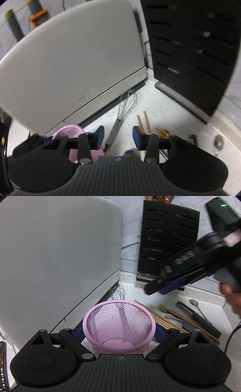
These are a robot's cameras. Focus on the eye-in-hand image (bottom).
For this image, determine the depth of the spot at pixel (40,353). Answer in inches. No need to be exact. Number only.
2
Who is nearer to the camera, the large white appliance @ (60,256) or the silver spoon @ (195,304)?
large white appliance
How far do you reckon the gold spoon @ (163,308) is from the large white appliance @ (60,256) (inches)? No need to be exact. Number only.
11
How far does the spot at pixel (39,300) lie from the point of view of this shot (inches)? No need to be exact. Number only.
5
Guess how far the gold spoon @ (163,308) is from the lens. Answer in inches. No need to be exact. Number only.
12
